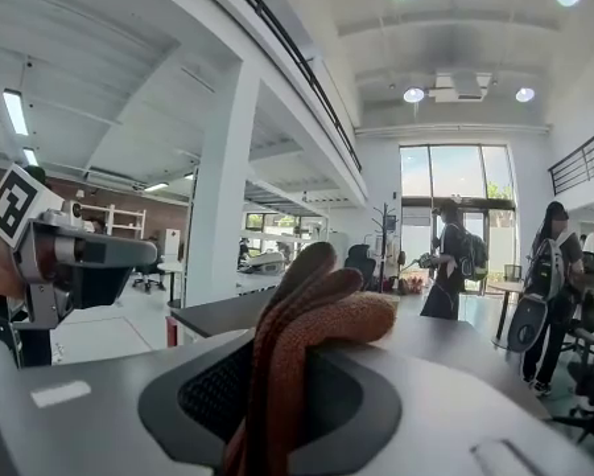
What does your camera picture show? It shows a close view of a rust-brown, soft-looking item at a dark table in a large white workspace with people in the background.
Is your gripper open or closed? It looks closed on something.
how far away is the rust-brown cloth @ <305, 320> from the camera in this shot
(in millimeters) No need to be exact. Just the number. 83
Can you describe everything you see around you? I see a bright, high-ceilinged workspace with white walls, a tall window and dark tabletops. A folded-looking, rust-brown textured item is right in front of me, and a mechanical device with a black-and-white marker is on the left. Two people stand on the right, one of them wearing a backpack, with shelves and chairs elsewhere in the room.
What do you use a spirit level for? A spirit level is used to check whether a surface is perfectly horizontal or vertical.
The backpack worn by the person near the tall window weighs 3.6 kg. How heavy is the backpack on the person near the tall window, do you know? The backpack weighs 3.6 kg.
